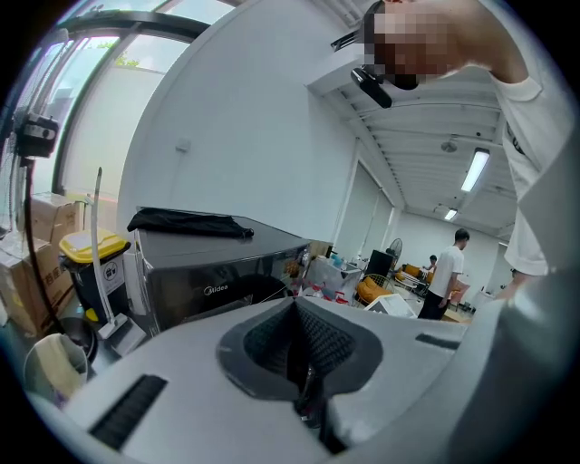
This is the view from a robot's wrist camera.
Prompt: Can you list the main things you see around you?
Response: I can see a Midea appliance with a dark cloth on top, a bin, cardboard boxes, a fan, ceiling lights and some people.

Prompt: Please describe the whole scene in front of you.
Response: I'm in a bright indoor workspace with white walls, large windows on the left and a cluttered area further back. A boxy appliance stands near me, with a bin and cardboard boxes to its left. A person leans in close on the right, and others are further back in the room.

Prompt: I'm trying to figure out if the machine near (218,271) or point (187,146) is closer to the camera. Which?
Response: machine near (218,271)

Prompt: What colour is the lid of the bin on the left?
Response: The bin's lid is yellow.

